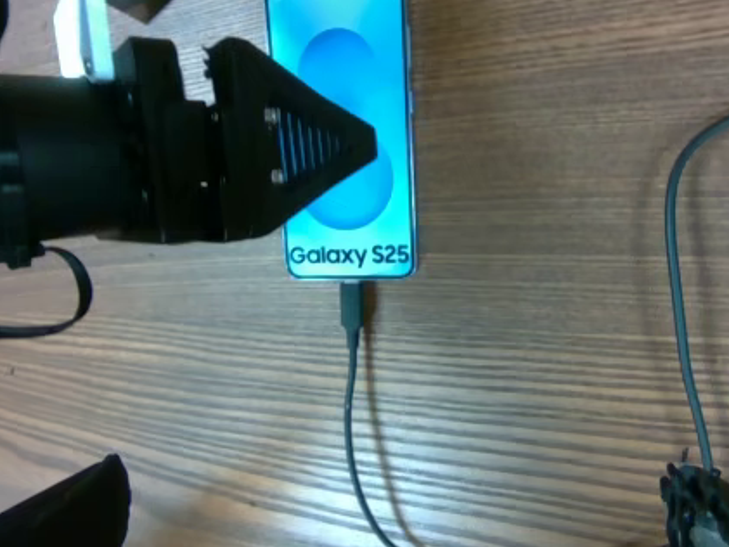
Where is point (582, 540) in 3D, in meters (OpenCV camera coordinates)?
(0.108, 0.132, 0.267)

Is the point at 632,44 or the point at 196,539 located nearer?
the point at 632,44

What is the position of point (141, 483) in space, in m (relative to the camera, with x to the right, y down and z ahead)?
(-0.160, 0.152, 0.410)

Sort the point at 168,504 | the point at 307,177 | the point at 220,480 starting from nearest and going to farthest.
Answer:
the point at 307,177 → the point at 220,480 → the point at 168,504

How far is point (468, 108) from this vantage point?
0.259m

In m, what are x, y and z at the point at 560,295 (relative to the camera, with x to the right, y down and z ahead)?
(0.090, 0.010, 0.254)

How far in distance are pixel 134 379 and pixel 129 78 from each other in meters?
0.263

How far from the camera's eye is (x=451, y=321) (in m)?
0.280

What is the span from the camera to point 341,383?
31.6 cm

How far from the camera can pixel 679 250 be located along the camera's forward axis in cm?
22.8

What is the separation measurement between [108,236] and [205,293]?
0.440 ft

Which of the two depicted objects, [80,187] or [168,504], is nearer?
[80,187]

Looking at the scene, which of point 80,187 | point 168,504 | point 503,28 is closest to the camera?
point 80,187

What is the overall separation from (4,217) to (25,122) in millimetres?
30

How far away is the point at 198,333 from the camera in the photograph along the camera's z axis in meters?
0.358

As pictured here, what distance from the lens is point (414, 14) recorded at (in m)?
0.263

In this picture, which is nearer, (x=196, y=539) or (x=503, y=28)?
(x=503, y=28)

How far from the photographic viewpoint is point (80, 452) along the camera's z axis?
435mm

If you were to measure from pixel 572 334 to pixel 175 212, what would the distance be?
0.583ft

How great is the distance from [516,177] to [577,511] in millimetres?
165

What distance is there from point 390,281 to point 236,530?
211 mm

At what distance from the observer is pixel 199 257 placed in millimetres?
347

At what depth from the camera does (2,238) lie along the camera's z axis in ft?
0.612
